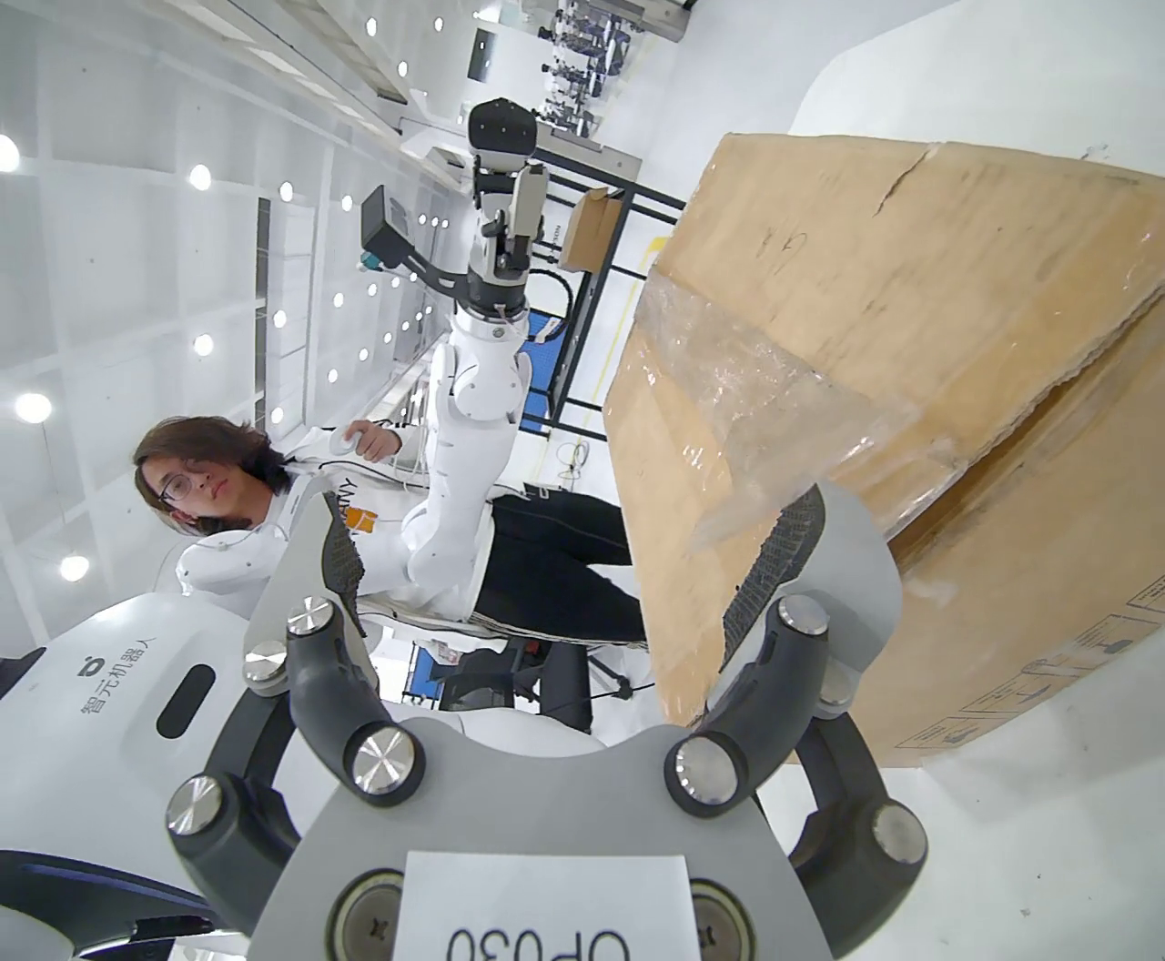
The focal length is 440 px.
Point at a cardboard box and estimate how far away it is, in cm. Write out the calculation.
Location: (596, 211)
Opposite edges: (578, 270), (602, 187)
Size in pixels = √((602 - 578)² + (270 - 187)²) = 86 px
True size ≈ 24.2 cm
Depth = focal length × true size / size in pixels = 440 × 24.2 / 86 = 123.8 cm
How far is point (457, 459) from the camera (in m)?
0.544
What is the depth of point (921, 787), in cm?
22.6
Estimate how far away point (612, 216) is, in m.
1.267
